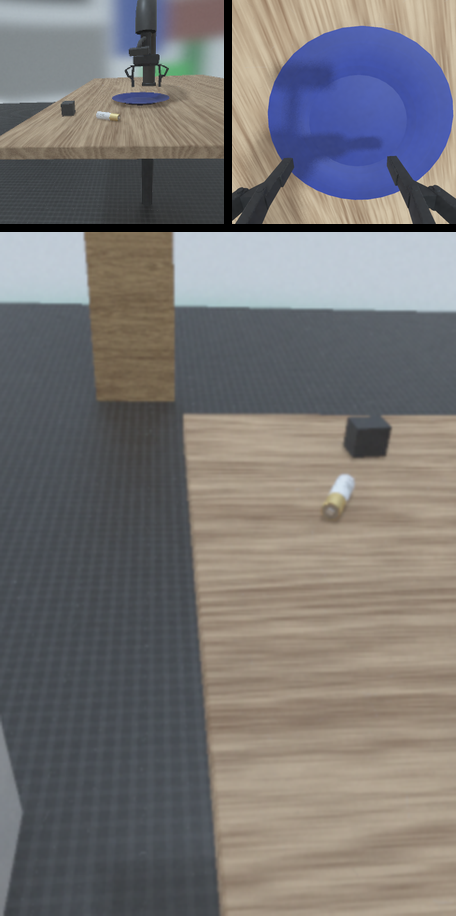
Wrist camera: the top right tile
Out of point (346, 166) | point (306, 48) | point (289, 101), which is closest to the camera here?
point (306, 48)

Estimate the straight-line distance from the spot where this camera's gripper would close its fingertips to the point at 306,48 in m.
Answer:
0.12

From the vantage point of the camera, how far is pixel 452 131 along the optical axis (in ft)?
0.60

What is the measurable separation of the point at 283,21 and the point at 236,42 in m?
0.06

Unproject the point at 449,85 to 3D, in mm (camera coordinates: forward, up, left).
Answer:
(168, 33, -131)

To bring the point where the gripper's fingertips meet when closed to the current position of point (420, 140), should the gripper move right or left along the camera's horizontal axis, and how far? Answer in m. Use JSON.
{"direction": "right", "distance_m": 0.105}

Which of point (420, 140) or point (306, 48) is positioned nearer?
point (306, 48)

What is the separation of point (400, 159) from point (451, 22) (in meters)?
0.17

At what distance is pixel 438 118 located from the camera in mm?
166

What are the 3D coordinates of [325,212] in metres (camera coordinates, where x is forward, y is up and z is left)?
(0.234, -0.173, 0.032)

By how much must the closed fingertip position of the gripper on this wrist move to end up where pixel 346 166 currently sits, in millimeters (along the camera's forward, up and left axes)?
(62, -29, -8)

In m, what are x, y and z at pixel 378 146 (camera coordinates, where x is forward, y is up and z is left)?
(0.191, -0.049, -0.048)

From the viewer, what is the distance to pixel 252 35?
0.526 feet

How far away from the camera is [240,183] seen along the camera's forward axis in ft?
0.73

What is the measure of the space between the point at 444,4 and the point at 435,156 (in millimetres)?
176

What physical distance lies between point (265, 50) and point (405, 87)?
0.17 meters

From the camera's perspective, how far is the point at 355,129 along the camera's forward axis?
18.5 cm

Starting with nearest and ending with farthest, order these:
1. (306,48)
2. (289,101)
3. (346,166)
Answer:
(306,48)
(289,101)
(346,166)

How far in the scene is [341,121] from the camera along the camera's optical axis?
0.598 feet

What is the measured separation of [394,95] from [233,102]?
0.700ft

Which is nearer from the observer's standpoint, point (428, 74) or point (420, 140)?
point (428, 74)

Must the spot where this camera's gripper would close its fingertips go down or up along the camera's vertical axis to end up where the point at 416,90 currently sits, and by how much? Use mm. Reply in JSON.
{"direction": "up", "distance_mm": 77}

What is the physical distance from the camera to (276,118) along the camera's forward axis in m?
0.17

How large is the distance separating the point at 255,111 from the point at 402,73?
197mm

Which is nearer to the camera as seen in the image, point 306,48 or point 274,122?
point 306,48

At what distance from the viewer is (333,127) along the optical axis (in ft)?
0.61

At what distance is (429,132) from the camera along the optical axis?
173mm
